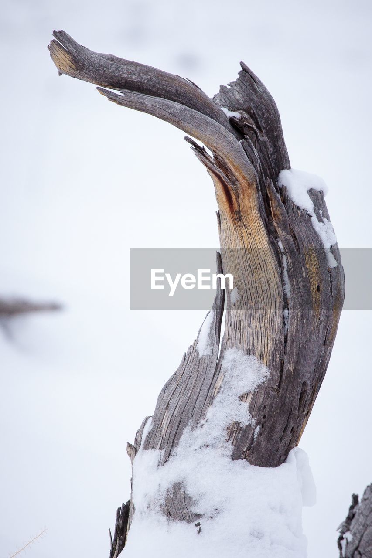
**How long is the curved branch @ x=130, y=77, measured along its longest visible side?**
The maximum extent of the curved branch @ x=130, y=77 is roughly 30.2 centimeters.

